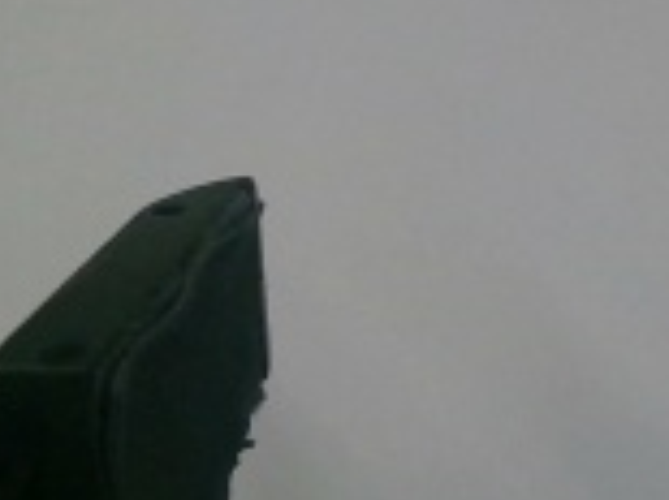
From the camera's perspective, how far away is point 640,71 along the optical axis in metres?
0.26

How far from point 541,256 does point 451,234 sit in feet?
0.07

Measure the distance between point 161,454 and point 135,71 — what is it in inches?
6.10

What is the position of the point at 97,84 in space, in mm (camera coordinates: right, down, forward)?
(-50, -36, 213)

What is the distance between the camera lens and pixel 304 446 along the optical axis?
0.16 m

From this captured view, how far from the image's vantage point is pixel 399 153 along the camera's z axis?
0.705ft

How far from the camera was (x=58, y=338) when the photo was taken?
0.238 ft

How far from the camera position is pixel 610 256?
0.20m

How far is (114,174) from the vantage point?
0.646 feet

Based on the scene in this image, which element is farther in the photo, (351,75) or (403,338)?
(351,75)

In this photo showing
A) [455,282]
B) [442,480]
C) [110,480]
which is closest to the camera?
[110,480]

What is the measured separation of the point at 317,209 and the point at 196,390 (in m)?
0.12

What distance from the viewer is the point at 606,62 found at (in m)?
0.26

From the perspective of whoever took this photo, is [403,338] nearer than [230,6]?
Yes

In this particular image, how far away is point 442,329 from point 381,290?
14 millimetres

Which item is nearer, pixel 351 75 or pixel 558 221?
pixel 558 221

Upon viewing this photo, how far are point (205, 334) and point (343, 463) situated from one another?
0.09 meters

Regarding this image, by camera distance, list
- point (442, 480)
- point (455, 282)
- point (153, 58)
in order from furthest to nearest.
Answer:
1. point (153, 58)
2. point (455, 282)
3. point (442, 480)

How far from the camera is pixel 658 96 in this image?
0.25 metres

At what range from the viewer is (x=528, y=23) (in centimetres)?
26.1

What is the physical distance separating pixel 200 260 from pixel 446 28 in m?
0.18

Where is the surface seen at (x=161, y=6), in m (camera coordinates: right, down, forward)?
(-0.041, -0.059, 0.235)

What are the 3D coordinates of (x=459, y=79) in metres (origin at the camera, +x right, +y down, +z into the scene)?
(0.032, -0.044, 0.238)
